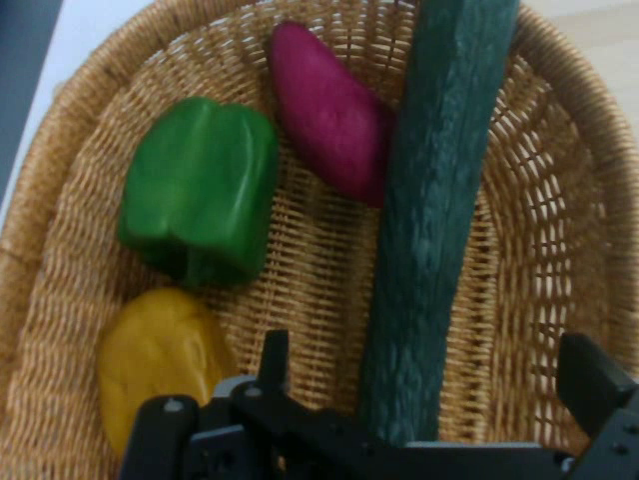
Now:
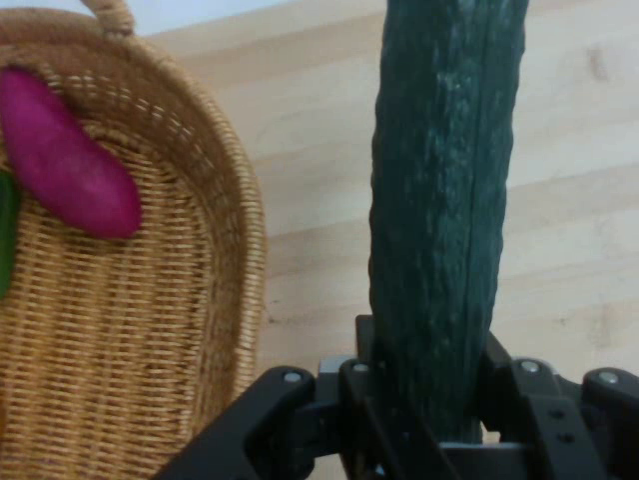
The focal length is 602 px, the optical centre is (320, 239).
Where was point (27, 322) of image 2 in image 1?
[276, 309]
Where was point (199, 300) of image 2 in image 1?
[486, 289]
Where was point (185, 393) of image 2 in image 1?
[478, 400]
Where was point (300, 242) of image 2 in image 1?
hidden
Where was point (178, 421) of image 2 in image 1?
[471, 435]
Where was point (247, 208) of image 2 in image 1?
[632, 147]
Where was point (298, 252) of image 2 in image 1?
hidden
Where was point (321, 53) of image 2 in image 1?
[607, 33]
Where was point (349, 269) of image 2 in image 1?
out of view
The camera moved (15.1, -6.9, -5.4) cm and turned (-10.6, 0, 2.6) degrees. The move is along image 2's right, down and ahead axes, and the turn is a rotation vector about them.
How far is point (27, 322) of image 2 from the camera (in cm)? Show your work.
In image 1: (276, 309)
Lens distortion: small
Without the rotation = (276, 309) rotated by (10.6, 0, -2.6) degrees = (277, 199)
Disparity in x = 277 - 27 = 250 px
Pixels from centre = 277 - 320 = -43 px
Depth = (focal length × move right - pixels from centre × move ahead) / disparity = (602 × 15.1 - (-43) × (-5.4)) / 250 = (9090.2 - 232.2) / 250 = 8858 / 250 = 35.4 cm
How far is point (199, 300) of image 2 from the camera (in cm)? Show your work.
In image 1: (486, 289)
Lens distortion: small
Without the rotation = (486, 289) rotated by (10.6, 0, -2.6) degrees = (486, 170)
Disparity in x = 486 - 199 = 287 px
Pixels from centre = 486 - 320 = 166 px
Depth = (focal length × move right - pixels from centre × move ahead) / disparity = (602 × 15.1 - 166 × (-5.4)) / 287 = (9090.2 - (-896.4)) / 287 = 9986.6 / 287 = 34.8 cm
